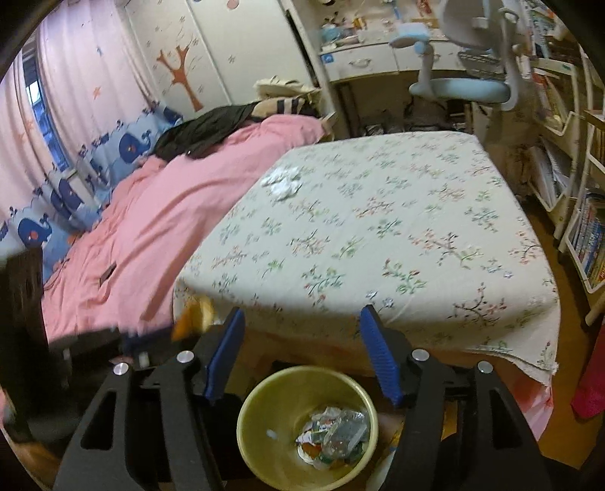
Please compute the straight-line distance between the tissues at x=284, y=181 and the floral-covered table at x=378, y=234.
234 millimeters.

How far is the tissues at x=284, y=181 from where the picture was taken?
403 millimeters.

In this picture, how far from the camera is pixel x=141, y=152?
1173 millimeters.

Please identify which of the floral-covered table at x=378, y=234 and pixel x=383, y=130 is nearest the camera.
The floral-covered table at x=378, y=234.

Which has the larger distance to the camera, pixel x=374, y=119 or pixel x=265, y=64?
Pixel x=374, y=119.

